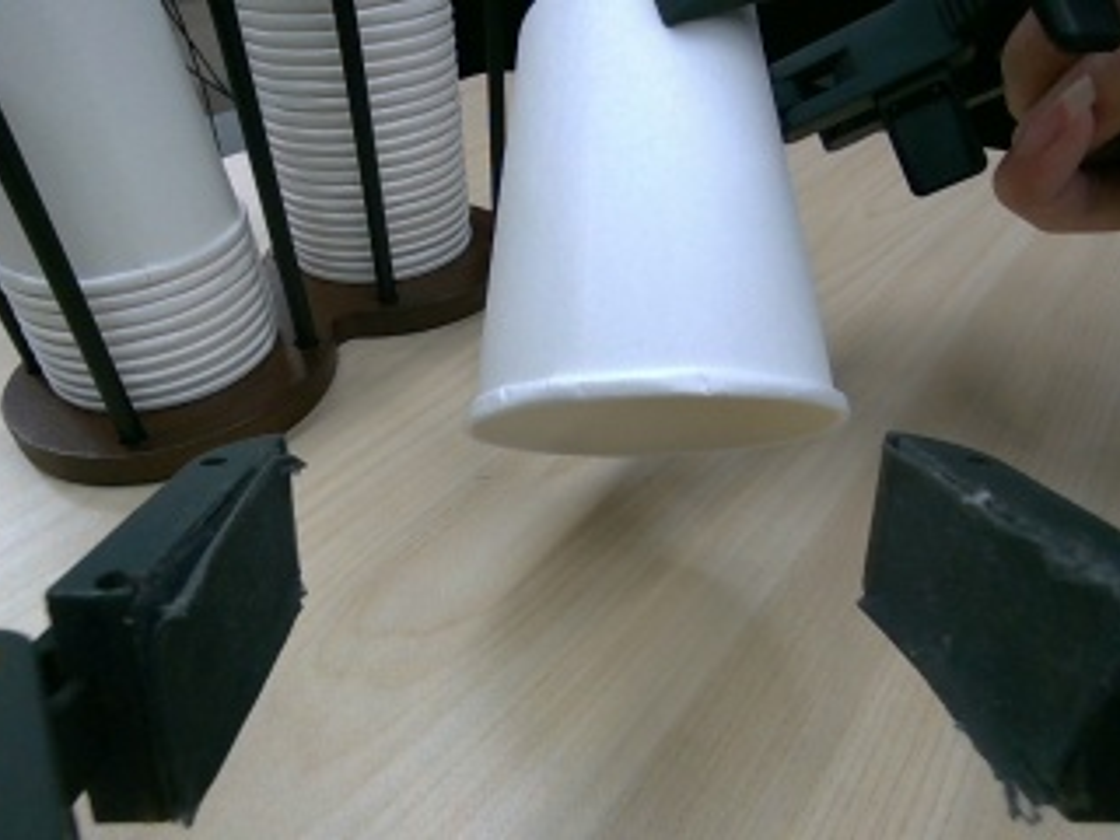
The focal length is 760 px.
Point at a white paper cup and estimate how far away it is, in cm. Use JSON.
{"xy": [652, 348], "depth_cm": 12.1}
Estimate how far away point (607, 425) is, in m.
0.140
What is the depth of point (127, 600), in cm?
6.3
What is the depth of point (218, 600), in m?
0.075
